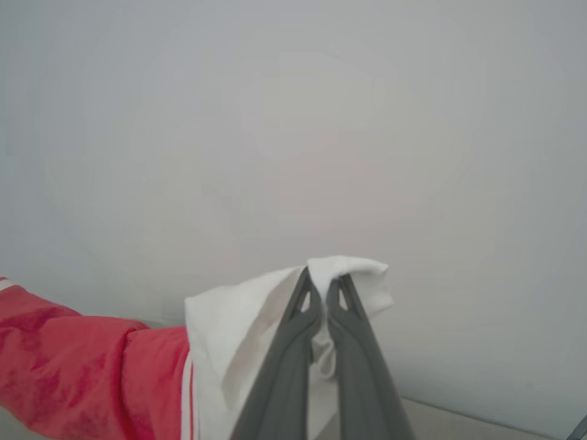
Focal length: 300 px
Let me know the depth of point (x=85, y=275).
Approx. 847 millimeters.

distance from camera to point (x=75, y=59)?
Approx. 505 millimeters.

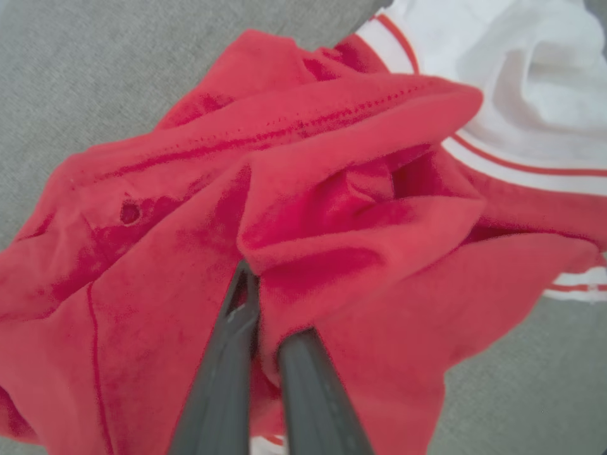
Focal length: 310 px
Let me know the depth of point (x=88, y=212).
Approx. 125 millimeters.

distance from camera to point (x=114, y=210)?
Approx. 125 millimeters.

